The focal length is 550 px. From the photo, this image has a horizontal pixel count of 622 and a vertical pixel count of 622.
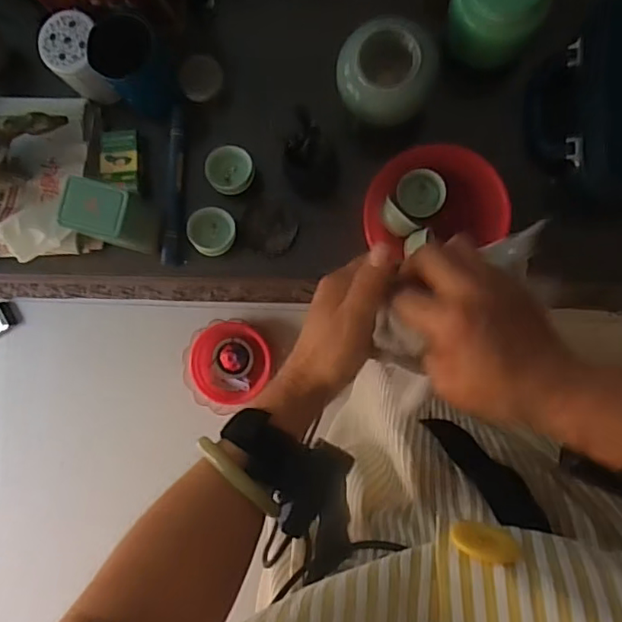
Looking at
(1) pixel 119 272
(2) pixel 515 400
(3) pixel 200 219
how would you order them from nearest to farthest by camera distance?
(2) pixel 515 400 < (3) pixel 200 219 < (1) pixel 119 272

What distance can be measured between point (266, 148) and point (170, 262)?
0.23m

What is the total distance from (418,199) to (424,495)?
463 mm

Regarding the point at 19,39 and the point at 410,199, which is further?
the point at 19,39

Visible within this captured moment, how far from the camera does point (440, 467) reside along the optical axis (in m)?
0.47

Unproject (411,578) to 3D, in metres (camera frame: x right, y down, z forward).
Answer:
(0.037, 0.098, 0.205)

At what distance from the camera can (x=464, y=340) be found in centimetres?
32.9

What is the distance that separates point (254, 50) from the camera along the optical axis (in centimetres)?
81.6

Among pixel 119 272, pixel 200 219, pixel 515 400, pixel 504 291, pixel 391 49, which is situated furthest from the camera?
pixel 119 272

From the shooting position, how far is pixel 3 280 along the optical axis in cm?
102.1

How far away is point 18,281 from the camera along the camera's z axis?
1027 mm

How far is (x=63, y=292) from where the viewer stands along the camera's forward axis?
1.08m

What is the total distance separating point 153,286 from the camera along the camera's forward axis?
1011mm

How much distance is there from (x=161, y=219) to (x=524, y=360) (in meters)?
0.59

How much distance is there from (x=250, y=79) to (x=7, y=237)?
0.41 metres

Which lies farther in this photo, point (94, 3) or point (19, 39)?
point (19, 39)

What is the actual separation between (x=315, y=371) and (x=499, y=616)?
209mm

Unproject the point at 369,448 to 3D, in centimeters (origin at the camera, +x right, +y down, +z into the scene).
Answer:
(6.6, 15.6, 63.4)

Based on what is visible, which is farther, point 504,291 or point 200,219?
point 200,219

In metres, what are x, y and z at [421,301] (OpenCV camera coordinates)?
(0.070, -0.006, 0.358)

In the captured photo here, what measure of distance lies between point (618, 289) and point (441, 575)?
99.3 centimetres

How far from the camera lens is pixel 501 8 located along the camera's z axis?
0.67 metres

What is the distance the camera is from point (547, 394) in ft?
1.03
